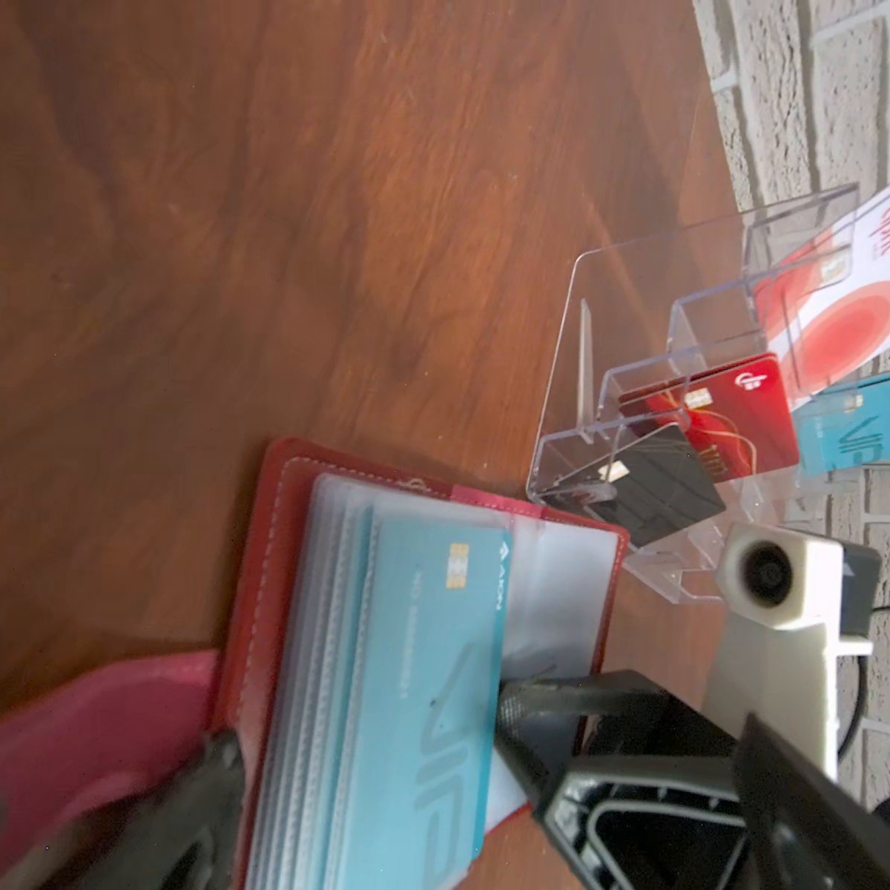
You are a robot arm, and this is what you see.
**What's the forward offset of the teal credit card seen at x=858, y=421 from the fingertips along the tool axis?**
17.9 centimeters.

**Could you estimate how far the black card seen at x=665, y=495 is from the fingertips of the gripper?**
13.7 centimeters.

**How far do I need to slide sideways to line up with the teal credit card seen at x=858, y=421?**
Right 19.6 centimeters.

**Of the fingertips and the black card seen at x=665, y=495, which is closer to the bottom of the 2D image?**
The fingertips.

